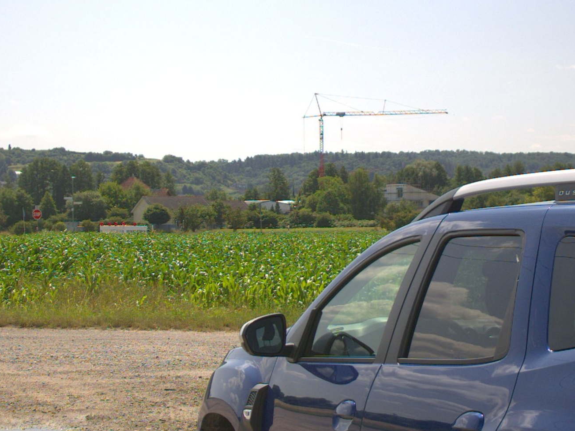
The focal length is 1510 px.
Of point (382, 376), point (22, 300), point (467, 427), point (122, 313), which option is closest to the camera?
point (467, 427)

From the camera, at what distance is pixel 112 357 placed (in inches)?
661

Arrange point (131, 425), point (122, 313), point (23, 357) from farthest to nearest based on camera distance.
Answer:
point (122, 313) > point (23, 357) > point (131, 425)

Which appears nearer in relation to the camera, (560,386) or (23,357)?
(560,386)

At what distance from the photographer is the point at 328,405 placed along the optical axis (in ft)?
17.1

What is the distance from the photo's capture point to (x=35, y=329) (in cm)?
2054

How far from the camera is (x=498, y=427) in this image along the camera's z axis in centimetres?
399

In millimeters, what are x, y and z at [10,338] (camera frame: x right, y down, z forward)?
(-3509, 1550, 19110)

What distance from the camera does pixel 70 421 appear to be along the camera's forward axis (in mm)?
11993

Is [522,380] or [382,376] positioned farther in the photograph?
[382,376]

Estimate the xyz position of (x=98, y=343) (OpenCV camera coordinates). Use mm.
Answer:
(-2302, 1549, 18381)

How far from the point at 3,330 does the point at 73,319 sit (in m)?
0.96

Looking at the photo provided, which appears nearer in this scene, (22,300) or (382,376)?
(382,376)

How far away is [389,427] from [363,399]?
7.5 inches

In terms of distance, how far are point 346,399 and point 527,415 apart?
1.22 metres

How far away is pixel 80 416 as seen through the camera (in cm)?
1217

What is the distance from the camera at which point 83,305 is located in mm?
23039

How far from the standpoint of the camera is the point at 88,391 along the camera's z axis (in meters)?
13.6

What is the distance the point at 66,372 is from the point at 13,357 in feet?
5.65

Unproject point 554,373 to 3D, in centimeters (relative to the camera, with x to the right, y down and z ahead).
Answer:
(66, 39, 378)

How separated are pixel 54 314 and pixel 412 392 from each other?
16750 mm

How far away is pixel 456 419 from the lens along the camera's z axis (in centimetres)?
432

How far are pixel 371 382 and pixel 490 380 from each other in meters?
0.78
